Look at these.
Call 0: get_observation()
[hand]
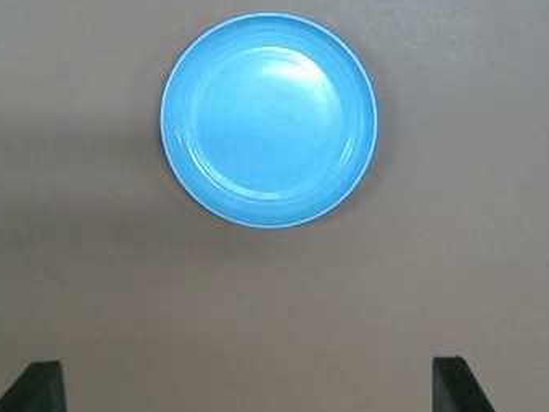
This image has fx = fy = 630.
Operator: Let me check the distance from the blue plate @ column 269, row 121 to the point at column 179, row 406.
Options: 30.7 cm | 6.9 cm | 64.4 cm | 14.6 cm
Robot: 30.7 cm
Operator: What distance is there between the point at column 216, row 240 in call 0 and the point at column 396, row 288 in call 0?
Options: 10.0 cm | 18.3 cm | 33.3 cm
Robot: 18.3 cm
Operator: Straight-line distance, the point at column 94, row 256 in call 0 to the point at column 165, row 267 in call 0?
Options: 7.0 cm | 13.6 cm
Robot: 7.0 cm
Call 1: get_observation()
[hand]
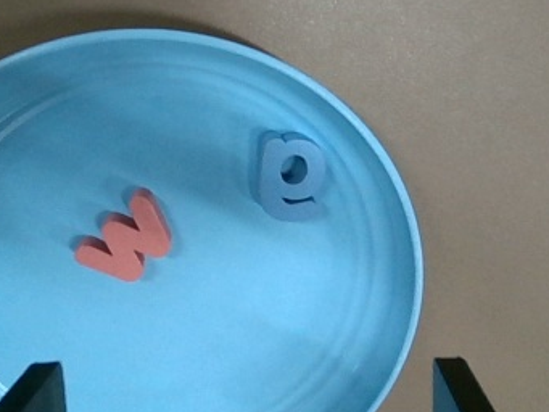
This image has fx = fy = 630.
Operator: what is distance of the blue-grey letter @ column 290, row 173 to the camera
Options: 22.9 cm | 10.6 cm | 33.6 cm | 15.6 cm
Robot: 22.9 cm
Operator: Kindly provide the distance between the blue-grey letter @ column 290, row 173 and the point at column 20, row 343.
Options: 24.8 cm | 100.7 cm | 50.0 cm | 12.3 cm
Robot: 12.3 cm
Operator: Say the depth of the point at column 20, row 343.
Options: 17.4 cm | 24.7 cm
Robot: 24.7 cm
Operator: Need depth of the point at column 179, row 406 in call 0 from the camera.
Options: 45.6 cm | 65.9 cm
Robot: 65.9 cm
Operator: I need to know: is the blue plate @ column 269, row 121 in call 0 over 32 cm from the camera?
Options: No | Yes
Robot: Yes
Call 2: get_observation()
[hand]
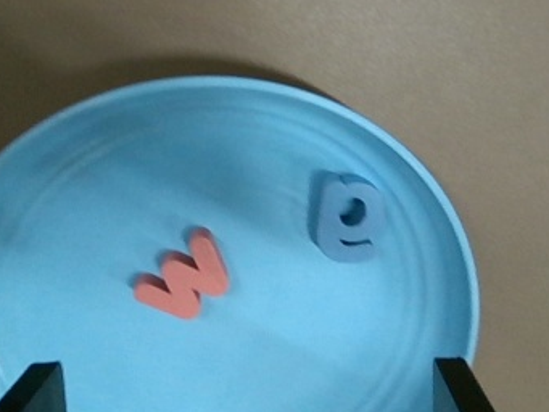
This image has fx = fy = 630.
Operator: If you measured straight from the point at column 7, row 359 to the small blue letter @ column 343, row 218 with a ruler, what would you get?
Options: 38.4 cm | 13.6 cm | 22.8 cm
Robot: 13.6 cm
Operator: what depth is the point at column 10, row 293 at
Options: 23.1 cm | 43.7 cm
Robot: 23.1 cm
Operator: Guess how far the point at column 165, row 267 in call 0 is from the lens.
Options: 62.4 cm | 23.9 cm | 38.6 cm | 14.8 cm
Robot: 62.4 cm
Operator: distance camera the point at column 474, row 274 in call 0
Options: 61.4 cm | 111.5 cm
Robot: 61.4 cm
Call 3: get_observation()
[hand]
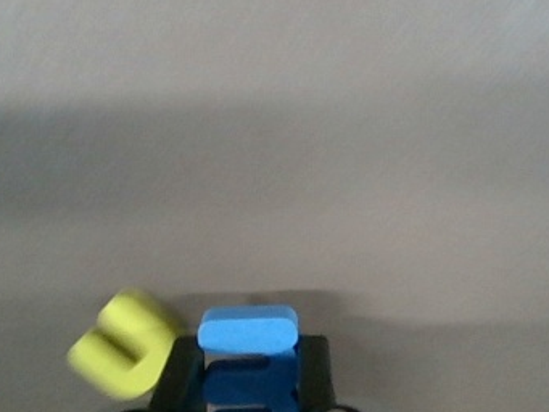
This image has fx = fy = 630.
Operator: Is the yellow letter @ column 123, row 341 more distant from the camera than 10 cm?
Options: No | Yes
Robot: Yes
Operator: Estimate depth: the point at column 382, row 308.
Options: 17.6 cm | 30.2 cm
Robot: 17.6 cm
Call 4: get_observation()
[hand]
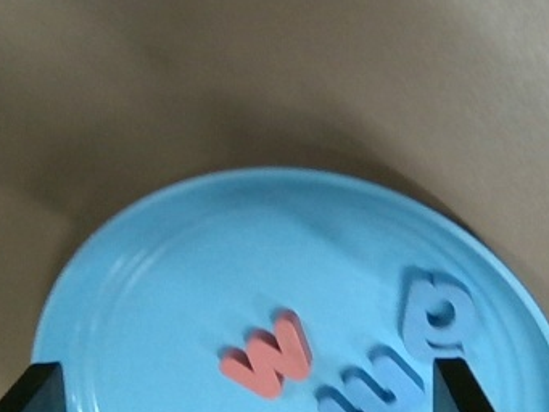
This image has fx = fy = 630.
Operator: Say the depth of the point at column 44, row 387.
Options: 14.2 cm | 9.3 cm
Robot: 14.2 cm
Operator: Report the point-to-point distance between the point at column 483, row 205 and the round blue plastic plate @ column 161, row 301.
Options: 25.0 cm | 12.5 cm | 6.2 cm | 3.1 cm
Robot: 12.5 cm
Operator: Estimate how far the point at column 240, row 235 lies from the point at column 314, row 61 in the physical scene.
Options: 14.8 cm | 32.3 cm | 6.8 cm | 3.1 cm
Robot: 6.8 cm
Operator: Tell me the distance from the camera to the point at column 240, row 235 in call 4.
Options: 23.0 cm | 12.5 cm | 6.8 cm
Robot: 23.0 cm
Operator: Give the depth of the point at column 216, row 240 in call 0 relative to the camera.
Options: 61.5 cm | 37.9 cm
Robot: 61.5 cm
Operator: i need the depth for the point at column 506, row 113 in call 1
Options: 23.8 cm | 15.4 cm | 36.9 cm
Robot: 23.8 cm
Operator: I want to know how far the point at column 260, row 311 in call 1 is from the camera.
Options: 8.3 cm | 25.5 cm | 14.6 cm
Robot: 25.5 cm
